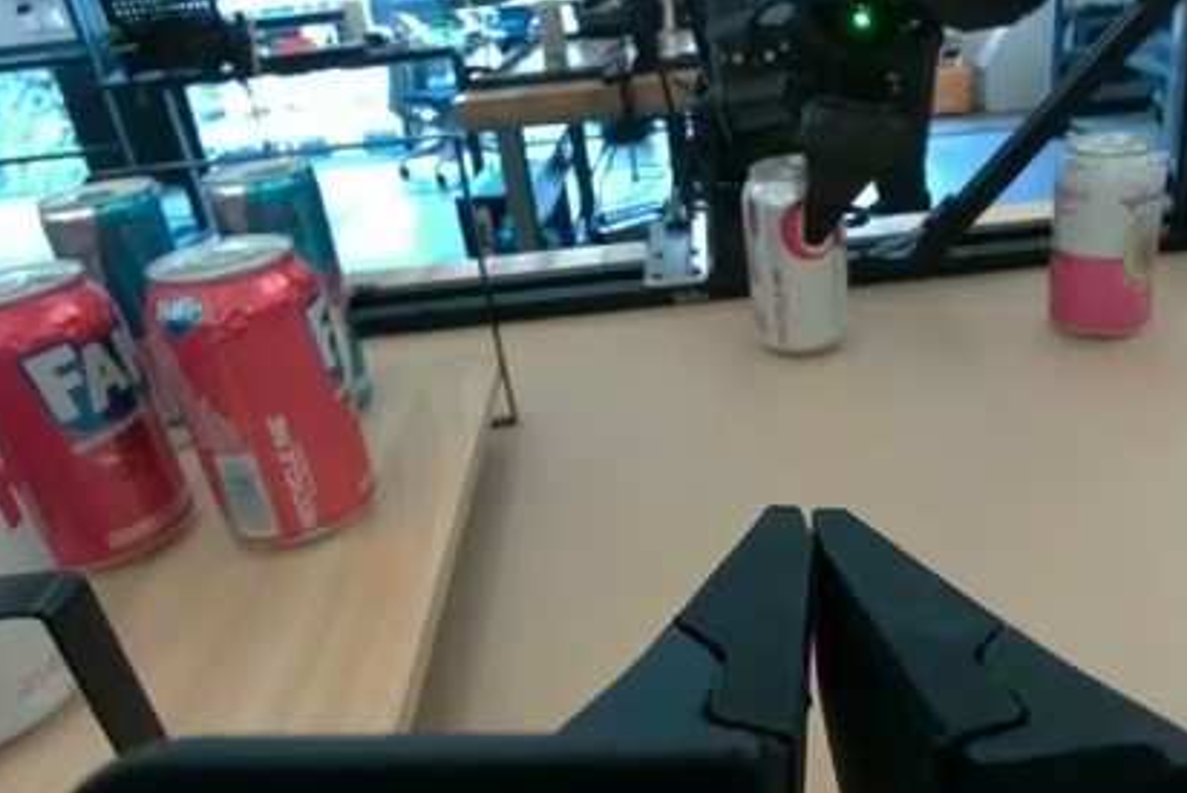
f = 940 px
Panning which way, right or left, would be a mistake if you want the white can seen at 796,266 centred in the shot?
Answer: left
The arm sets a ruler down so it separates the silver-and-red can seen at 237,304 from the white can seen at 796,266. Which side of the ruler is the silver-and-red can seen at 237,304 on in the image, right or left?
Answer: left
